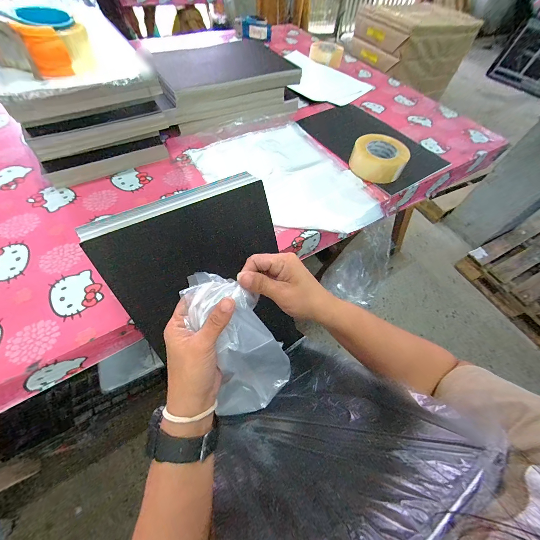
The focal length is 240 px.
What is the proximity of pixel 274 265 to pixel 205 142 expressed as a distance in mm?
551

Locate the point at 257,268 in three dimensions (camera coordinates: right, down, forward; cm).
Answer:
(-1.4, -0.2, 26.1)

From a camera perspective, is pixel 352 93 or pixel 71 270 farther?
pixel 352 93

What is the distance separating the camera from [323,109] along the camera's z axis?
80.3 centimetres

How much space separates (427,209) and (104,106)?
184.4 centimetres

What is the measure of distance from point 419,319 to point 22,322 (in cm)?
157.4

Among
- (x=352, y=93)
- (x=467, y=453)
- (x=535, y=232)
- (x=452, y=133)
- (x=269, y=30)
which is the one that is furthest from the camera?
(x=535, y=232)

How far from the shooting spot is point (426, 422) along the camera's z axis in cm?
25.2

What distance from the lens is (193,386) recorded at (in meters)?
0.220

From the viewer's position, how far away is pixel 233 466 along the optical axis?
0.284 metres

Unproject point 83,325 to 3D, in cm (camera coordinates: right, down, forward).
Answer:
(-29.2, 8.7, 37.8)

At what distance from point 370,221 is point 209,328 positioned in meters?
0.470

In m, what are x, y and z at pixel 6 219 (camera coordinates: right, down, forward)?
(-0.517, -0.099, 0.474)

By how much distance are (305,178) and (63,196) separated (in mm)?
539

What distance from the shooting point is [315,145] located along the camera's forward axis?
66.6 centimetres

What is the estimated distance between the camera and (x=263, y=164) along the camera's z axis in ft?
1.996

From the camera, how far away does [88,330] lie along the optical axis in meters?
0.375

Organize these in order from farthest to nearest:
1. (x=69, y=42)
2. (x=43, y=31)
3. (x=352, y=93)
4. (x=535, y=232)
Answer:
(x=535, y=232), (x=352, y=93), (x=69, y=42), (x=43, y=31)

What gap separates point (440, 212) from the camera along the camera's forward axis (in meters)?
1.621

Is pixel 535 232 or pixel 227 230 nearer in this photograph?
pixel 227 230

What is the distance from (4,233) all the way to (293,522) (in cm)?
64.6

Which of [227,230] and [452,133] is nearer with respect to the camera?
[227,230]

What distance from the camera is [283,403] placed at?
1.225 ft
